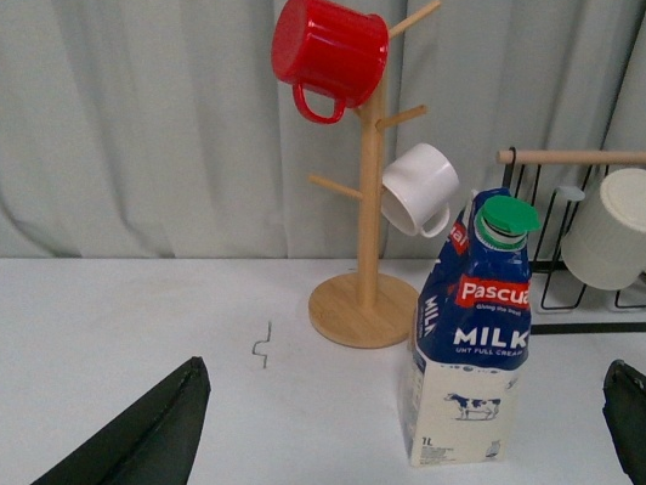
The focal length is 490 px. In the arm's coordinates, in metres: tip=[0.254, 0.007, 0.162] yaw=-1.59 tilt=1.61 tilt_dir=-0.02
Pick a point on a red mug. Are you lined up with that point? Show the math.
Red mug: at (329, 46)
Going straight down, the gripper lands: below the picture
Offset right in the picture ≈ -0.026 m
Offset up in the picture ≈ 0.305 m
Picture right, in the arm's axes = (cos(yaw), sin(yaw)) = (cos(-1.59), sin(-1.59)) = (-0.019, -1.000)
Picture up, in the arm's axes = (-sin(yaw), cos(yaw)) = (1.000, -0.019)
Move = offset right · picture right + offset up · picture up = -0.026 · (-0.019, -1.000) + 0.305 · (1.000, -0.019) = (0.305, 0.020) m
New position = tip + move = (0.254, 0.007) + (0.305, 0.020) = (0.559, 0.027) m
Distance to move = √(0.305² + 0.020²) = 0.306 m
Lined up (within 0.02 m)? 0.306 ≥ 0.02, so no
